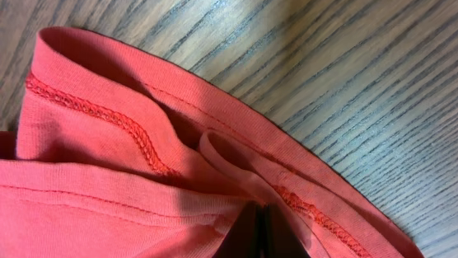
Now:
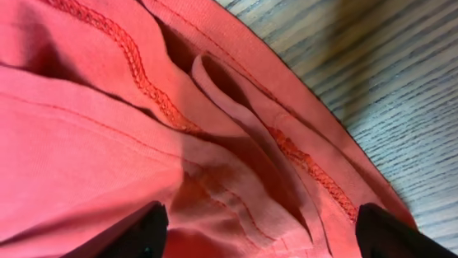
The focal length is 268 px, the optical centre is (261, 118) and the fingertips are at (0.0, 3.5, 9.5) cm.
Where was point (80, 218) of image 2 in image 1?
out of view
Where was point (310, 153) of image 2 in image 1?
[314, 203]
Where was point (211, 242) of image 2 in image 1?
out of view
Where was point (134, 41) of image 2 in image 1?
[142, 127]
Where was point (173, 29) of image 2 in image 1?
[178, 112]
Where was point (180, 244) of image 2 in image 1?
out of view
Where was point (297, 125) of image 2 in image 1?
[299, 180]
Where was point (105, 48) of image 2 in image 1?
[115, 136]
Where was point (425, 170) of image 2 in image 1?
[425, 204]
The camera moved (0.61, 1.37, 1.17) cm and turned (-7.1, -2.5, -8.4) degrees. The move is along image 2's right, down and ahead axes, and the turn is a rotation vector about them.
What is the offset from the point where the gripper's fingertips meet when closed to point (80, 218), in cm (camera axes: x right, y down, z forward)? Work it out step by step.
Same point in image 1: out of view, so can't triangulate
Depth by eye ≈ 14.7 cm
Right of the camera = (x - centre x) × depth / focal length = (80 - 261) × 14.7 / 268 = -9.9 cm
Down from the camera = (y - centre y) × depth / focal length = (218 - 118) × 14.7 / 268 = 5.5 cm
Offset = (right, down, depth) - fingertips = (-9.9, 5.5, 14.7) - (0.0, 3.5, 9.5) = (-9.9, 2.0, 5.2) cm
If I closed now, would that point be between the fingertips? no
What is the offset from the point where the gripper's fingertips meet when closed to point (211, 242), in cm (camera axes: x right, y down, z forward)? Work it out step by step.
Same point in image 1: out of view, so can't triangulate
Depth by eye ≈ 14.0 cm
Right of the camera = (x - centre x) × depth / focal length = (211 - 261) × 14.0 / 268 = -2.6 cm
Down from the camera = (y - centre y) × depth / focal length = (242 - 118) × 14.0 / 268 = 6.5 cm
Offset = (right, down, depth) - fingertips = (-2.6, 6.5, 14.0) - (0.0, 3.5, 9.5) = (-2.6, 3.0, 4.5) cm
If I closed now, would that point be between the fingertips? no
